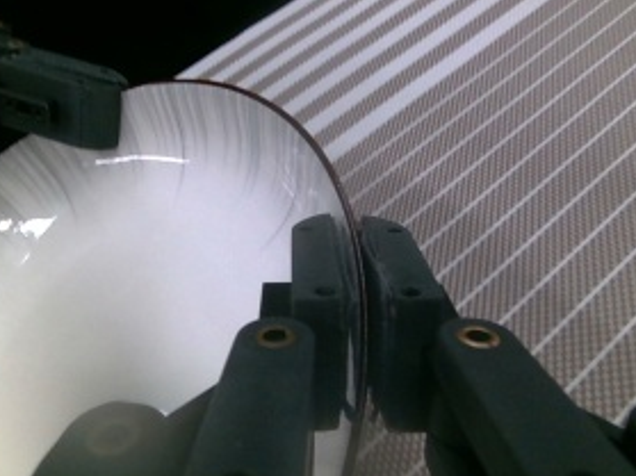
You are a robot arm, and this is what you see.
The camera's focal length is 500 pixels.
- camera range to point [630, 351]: 14 cm
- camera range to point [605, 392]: 14 cm
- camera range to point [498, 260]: 17 cm
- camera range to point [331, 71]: 27 cm
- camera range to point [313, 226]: 10 cm
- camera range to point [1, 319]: 18 cm
